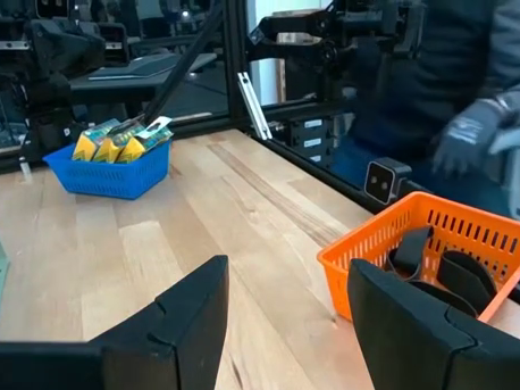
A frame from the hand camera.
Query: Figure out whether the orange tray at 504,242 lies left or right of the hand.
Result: Right
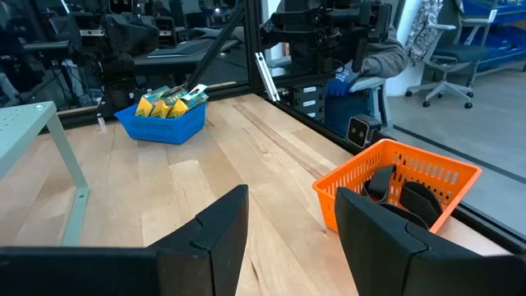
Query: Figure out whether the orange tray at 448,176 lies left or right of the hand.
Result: Right
